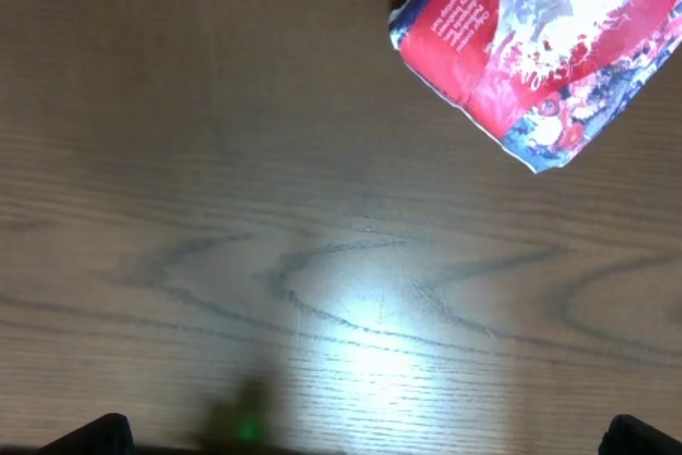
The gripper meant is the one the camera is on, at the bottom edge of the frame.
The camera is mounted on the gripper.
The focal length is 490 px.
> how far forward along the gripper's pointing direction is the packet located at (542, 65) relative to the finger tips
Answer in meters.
0.199
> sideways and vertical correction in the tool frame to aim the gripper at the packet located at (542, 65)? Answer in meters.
0.092 to the right, 0.058 up
